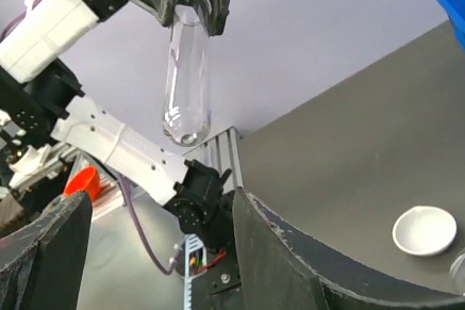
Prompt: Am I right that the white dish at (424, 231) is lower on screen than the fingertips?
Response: yes

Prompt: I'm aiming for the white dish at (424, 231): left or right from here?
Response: right

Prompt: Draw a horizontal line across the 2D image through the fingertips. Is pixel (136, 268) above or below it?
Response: below

